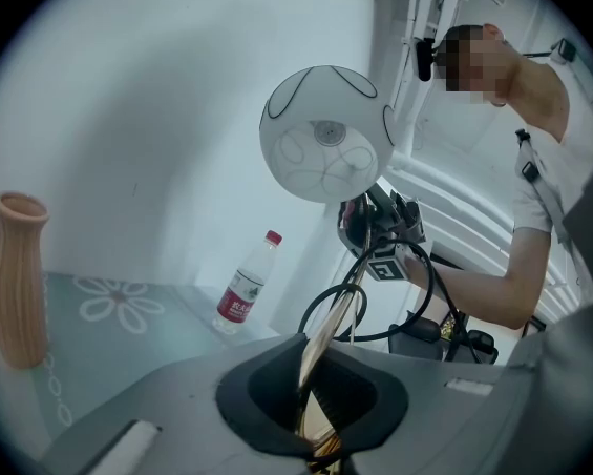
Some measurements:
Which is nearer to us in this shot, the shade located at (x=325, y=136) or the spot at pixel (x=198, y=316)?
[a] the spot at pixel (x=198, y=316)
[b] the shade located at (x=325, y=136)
[b] the shade located at (x=325, y=136)
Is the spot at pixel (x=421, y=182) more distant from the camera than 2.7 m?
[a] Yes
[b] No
[b] No
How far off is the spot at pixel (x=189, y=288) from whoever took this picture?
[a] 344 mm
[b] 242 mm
[a] 344 mm
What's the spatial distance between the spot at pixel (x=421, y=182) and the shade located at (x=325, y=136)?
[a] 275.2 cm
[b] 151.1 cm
[b] 151.1 cm
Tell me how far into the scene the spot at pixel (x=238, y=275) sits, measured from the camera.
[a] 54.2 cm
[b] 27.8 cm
[b] 27.8 cm
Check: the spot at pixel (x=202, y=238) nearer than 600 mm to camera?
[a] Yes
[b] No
[a] Yes
